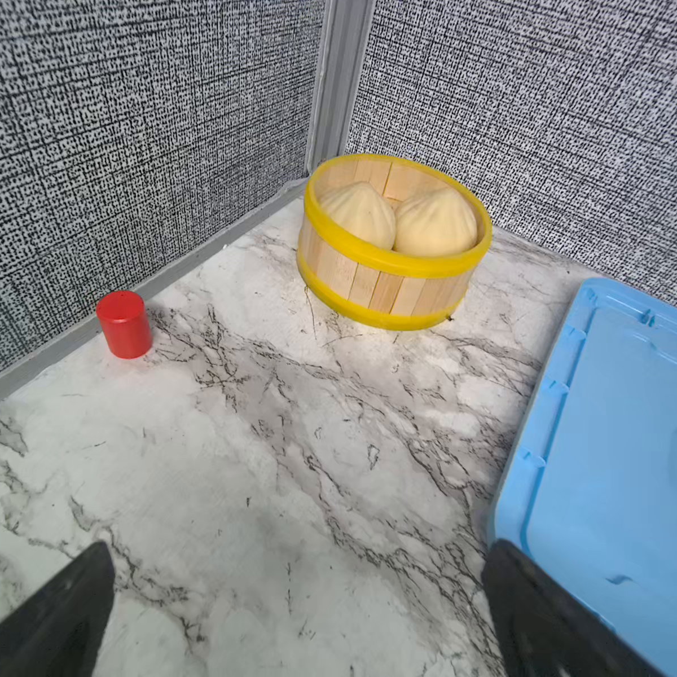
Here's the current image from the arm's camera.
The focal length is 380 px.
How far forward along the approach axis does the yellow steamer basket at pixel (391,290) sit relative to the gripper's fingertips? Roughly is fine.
22 cm

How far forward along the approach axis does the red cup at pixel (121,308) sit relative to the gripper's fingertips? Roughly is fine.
17 cm

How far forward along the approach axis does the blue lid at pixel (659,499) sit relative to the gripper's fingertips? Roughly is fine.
11 cm

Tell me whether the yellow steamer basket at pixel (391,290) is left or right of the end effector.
right

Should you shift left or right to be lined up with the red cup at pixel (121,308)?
left

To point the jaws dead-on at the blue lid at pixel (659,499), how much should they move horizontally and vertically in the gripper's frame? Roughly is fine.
right by 24 cm, down by 11 cm

